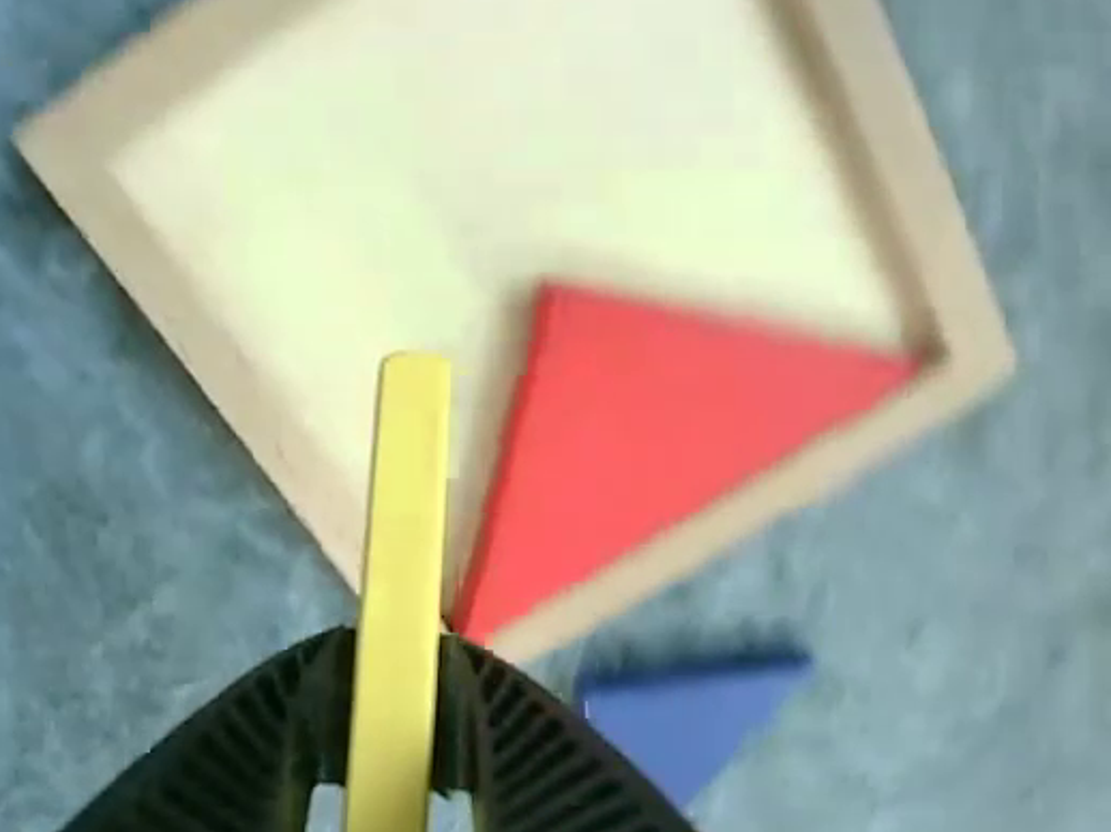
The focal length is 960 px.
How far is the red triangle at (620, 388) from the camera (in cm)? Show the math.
Real size ≈ 4.9 cm
Opposite edges: (557, 284), (696, 513)
Apparent size = √((696 - 557)² + (513 - 284)²) = 268 px
Distance from the camera = focal length · real size / apparent size = 960 · 4.9 / 268 = 17.6 cm
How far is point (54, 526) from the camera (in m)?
0.17
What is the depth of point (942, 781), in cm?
21.0
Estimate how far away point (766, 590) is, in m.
0.19
